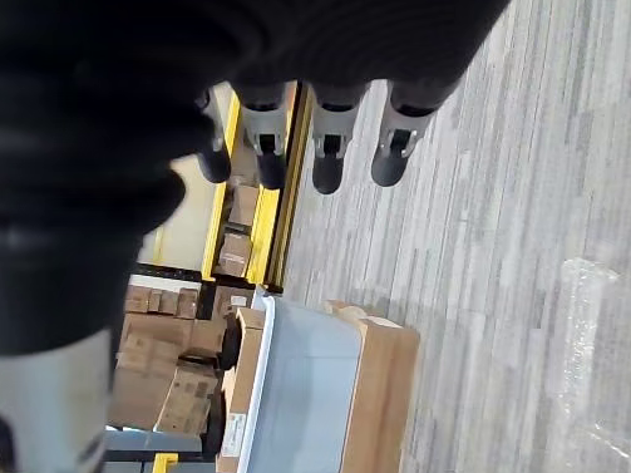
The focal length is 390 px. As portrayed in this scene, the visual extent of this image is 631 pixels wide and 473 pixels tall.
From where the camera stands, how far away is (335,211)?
193.0 cm

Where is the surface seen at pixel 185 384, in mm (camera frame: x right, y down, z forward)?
(-710, 803, 2078)

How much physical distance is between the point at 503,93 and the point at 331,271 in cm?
106.3

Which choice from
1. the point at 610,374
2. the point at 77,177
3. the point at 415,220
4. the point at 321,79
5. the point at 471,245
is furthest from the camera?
the point at 415,220

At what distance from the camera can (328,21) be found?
8.6cm

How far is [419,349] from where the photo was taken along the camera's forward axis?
45.29 inches

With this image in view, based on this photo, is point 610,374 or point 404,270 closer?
point 610,374

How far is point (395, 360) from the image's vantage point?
114.4 cm

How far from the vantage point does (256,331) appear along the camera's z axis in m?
1.035

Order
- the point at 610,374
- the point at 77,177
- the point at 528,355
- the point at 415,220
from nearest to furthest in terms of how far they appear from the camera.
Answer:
1. the point at 77,177
2. the point at 610,374
3. the point at 528,355
4. the point at 415,220

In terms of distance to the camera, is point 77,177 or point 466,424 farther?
point 466,424

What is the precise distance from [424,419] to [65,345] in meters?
1.162

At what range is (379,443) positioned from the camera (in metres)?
1.144

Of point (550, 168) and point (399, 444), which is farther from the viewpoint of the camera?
point (399, 444)

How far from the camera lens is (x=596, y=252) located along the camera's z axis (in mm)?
728

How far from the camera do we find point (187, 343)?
2.445 metres

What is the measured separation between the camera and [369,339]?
1117mm

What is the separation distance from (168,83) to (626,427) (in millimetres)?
816

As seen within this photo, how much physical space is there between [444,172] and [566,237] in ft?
1.421

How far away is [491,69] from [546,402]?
2.536 feet

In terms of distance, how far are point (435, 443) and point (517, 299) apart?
0.437 meters

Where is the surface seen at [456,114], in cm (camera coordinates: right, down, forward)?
(38.8, -34.2, 114.9)

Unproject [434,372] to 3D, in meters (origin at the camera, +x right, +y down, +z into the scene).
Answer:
(0.310, 0.356, 1.076)
